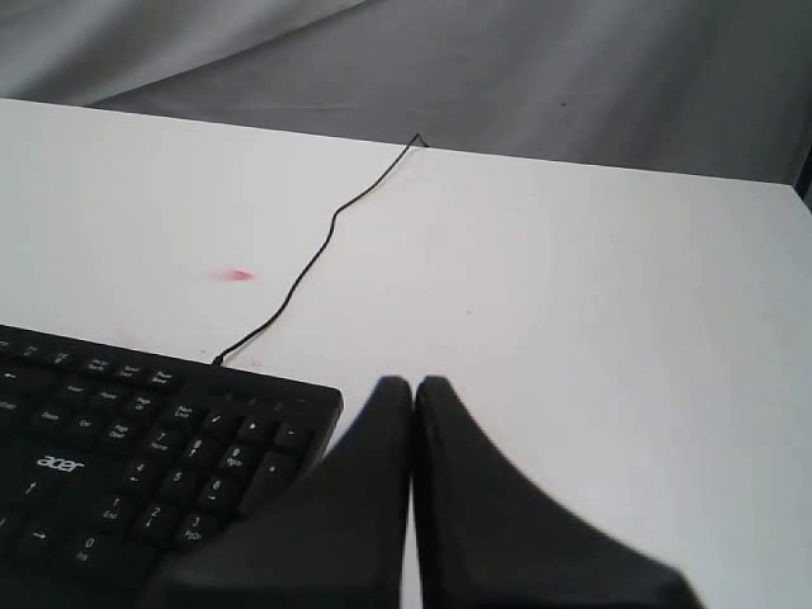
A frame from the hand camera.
(1) What's the forward offset of the keyboard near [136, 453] from the fingertips along the tool axis (millimeters)? No need to be exact. Just the number.
Solution: 146
(2) Is it a move to the right to line the TCP up with the keyboard?
Solution: no
